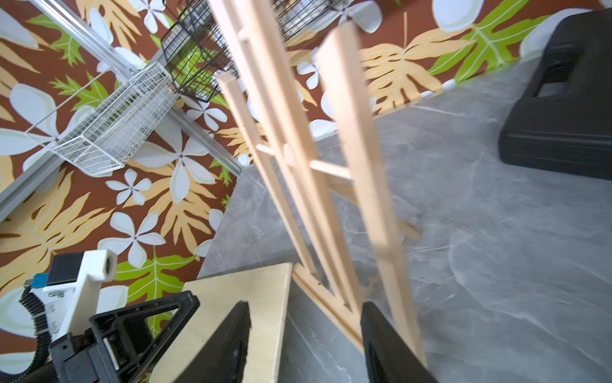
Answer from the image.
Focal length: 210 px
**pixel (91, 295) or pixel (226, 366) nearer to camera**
Pixel (226, 366)

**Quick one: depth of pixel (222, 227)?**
70.6 centimetres

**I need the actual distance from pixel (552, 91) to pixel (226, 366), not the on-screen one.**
53.1 centimetres

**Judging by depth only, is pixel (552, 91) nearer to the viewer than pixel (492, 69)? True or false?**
True

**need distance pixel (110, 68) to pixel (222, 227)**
51.7 centimetres

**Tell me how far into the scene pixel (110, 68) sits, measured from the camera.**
59.6 centimetres

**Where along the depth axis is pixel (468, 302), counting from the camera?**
27.1 centimetres

